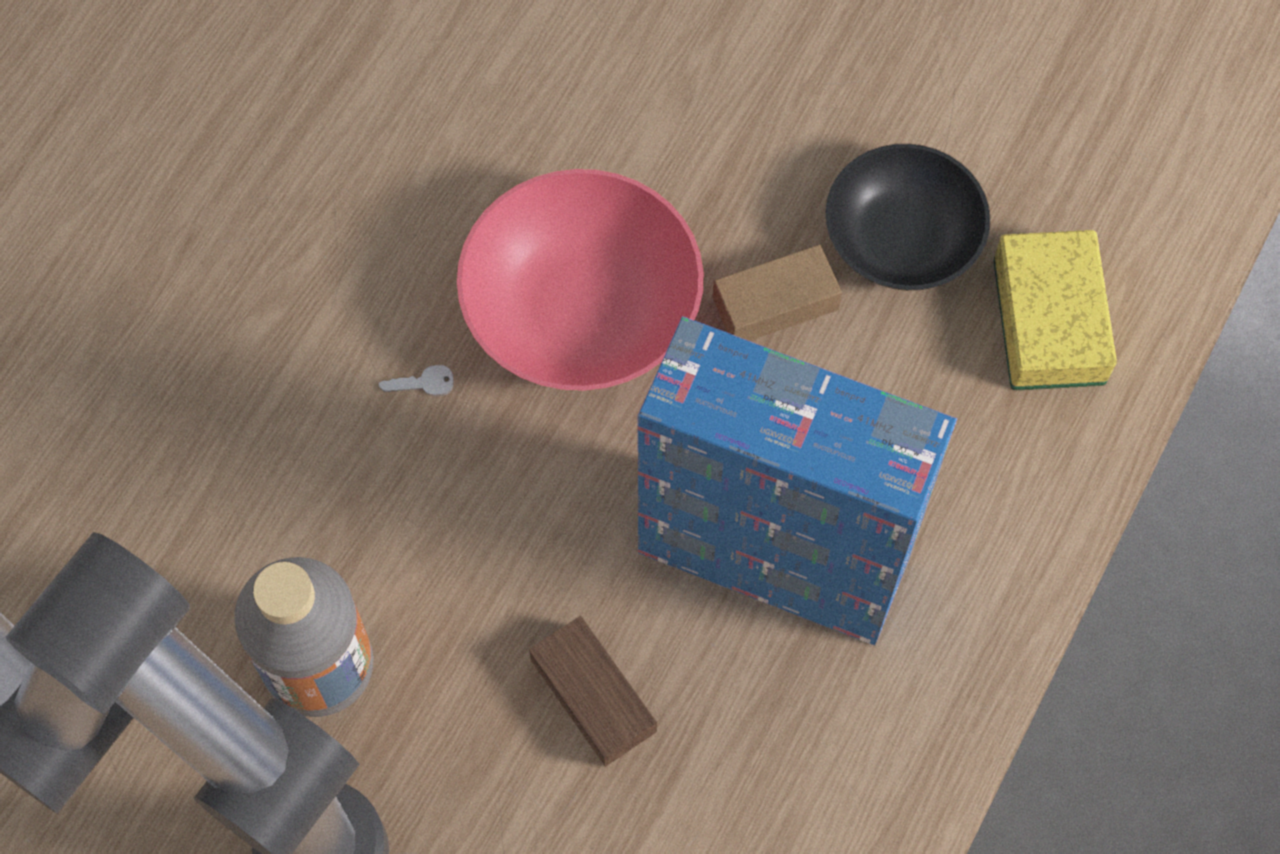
Q: What is the direct line distance between the block located at (593, 691) and the box located at (777, 294), in m?
A: Just about 0.27 m.
Q: depth of the block located at (593, 691)
Give it in m.
A: 1.25 m, roughly.
Q: What's the camera depth reading for the bowl located at (579, 279), in m?
A: About 1.37 m from the camera.
